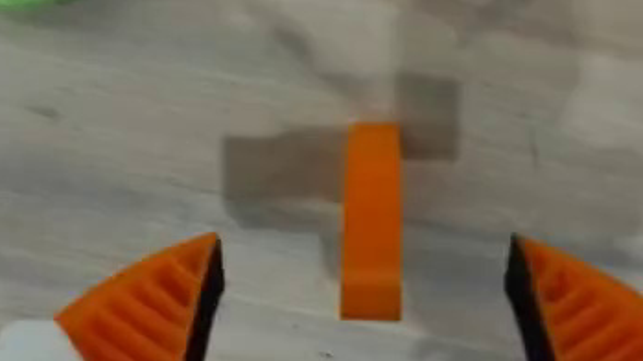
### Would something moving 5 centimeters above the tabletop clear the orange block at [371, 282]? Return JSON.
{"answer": false}

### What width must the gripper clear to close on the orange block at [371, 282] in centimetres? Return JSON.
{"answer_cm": 1.9}

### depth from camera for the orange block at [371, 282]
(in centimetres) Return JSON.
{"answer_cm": 20.7}

